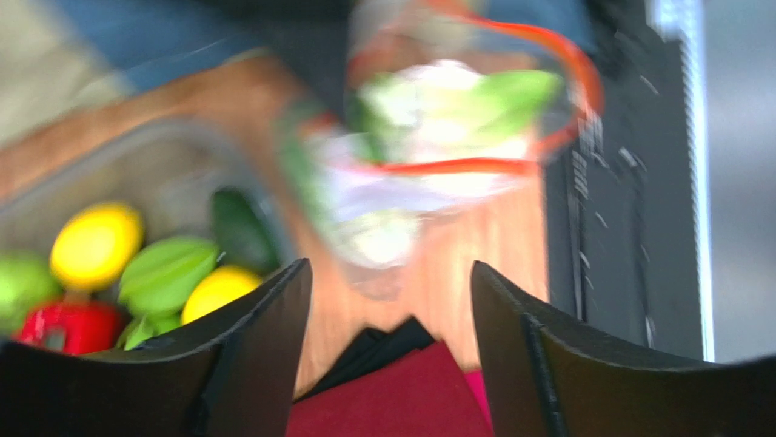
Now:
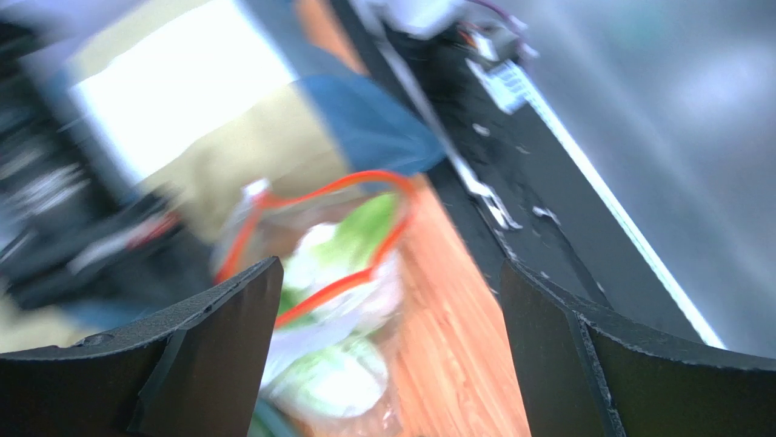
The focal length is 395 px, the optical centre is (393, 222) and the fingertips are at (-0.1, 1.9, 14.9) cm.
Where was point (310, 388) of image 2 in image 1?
[359, 242]
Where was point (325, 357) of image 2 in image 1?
[384, 221]
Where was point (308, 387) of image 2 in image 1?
[359, 240]
